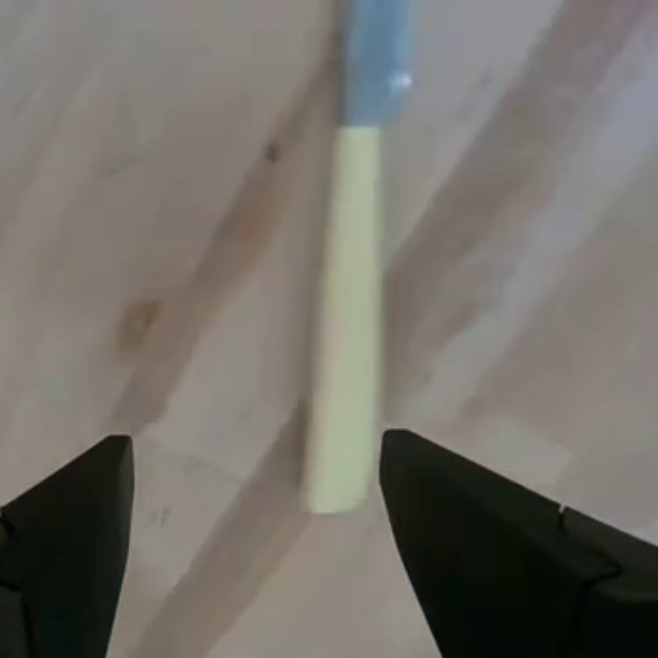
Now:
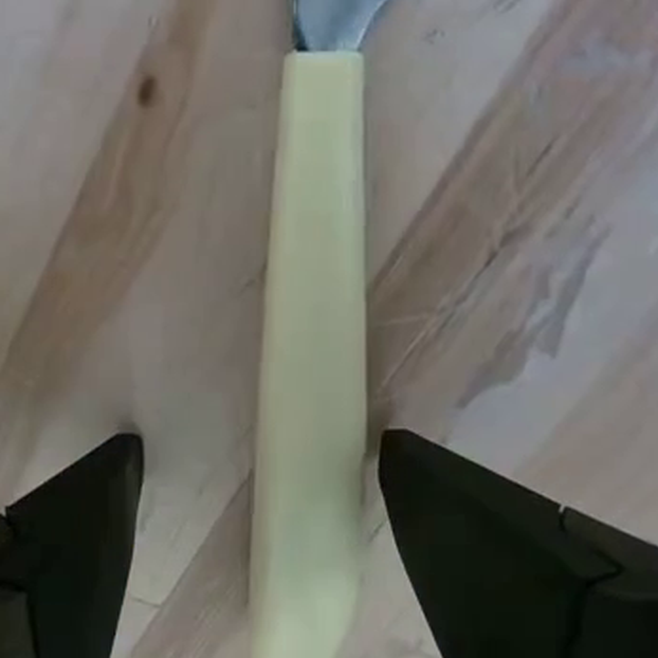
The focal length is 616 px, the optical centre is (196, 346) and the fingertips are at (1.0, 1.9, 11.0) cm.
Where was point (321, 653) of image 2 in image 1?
[347, 505]
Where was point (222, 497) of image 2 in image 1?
[289, 408]
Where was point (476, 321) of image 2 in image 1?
[448, 291]
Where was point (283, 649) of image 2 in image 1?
[324, 500]
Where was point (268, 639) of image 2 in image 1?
[314, 496]
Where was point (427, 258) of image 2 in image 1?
[420, 252]
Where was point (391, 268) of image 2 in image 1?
[398, 257]
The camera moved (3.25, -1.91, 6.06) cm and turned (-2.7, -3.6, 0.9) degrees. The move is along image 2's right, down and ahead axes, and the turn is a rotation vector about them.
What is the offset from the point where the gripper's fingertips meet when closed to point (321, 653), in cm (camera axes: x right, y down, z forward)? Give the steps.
In image 1: (347, 505)
Lens distortion: small
Corrected for the turn = (347, 505) rotated by (2.7, 3.6, -0.9) degrees = (389, 474)
Disparity in y = 474 − 653 = -179 px
Pixels from centre = 474 − 346 = 128 px
Depth = (focal length × move down − pixels from centre × move ahead) / disparity = (616 × (-1.91) − 128 × 6.06) / (-179) = (-1176.56 − 775.68) / (-179) = -1952.24 / (-179) = 10.9 cm
Right of the camera = (x − centre x) × depth / focal length = (321 − 196) × 10.9 / 616 = 2.2 cm
Down from the camera = (y − centre y) × depth / focal length = (653 − 346) × 10.9 / 616 = 5.4 cm
Offset = (right, down, depth) − fingertips = (2.2, 5.4, 10.9) − (1.0, 1.9, 11.0) = (1.2, 3.5, -0.1) cm
Between the fingers? no
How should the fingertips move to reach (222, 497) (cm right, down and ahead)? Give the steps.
In image 1: (289, 408)
Lens distortion: small
Corrected for the turn = (289, 408) rotated by (2.7, 3.6, -0.9) degrees = (329, 378)
Disparity in y = 378 − 497 = -119 px
Pixels from centre = 378 − 346 = 32 px
Depth = (focal length × move down − pixels from centre × move ahead) / disparity = (616 × (-1.91) − 32 × 6.06) / (-119) = (-1176.56 − 193.92) / (-119) = -1370.48 / (-119) = 11.5 cm
Right of the camera = (x − centre x) × depth / focal length = (222 − 196) × 11.5 / 616 = 0.5 cm
Down from the camera = (y − centre y) × depth / focal length = (497 − 346) × 11.5 / 616 = 2.8 cm
Offset = (right, down, depth) − fingertips = (0.5, 2.8, 11.5) − (1.0, 1.9, 11.0) = (-0.5, 0.9, 0.5) cm
Between the fingers? maybe
